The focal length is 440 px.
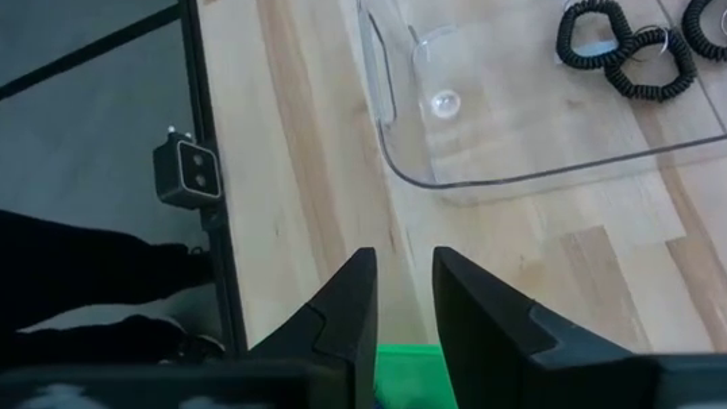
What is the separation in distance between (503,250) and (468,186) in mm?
51

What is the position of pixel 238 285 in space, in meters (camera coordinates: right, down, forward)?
(-0.101, 0.066, 0.360)

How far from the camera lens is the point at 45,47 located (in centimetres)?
182.0

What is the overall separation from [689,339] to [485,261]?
5.01 inches

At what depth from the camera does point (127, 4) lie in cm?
171.8

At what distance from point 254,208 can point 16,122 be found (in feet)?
6.410

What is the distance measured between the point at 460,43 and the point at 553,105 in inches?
3.44

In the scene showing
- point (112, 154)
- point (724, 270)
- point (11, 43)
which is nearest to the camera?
point (724, 270)

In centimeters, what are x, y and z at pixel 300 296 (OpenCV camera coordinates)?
(-4.8, 7.1, 34.2)

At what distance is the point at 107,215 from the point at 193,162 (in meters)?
1.398

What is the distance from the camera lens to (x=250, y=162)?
38.0 cm

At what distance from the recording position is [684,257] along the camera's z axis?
26.9 cm

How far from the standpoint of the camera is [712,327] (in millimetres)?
258

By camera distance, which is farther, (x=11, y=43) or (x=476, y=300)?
(x=11, y=43)

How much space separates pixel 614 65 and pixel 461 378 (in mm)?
287

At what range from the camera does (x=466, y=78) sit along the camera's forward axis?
0.335 m

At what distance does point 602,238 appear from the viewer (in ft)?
0.937

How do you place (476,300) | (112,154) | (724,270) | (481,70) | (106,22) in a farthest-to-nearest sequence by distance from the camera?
(106,22), (112,154), (481,70), (724,270), (476,300)

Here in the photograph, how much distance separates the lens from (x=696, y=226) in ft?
0.887

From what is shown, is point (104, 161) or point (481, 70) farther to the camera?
point (104, 161)

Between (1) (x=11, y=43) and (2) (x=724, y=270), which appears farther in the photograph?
(1) (x=11, y=43)

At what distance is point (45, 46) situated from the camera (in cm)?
182.2

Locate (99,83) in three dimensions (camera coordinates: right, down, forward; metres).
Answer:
(-1.007, -0.464, 1.678)
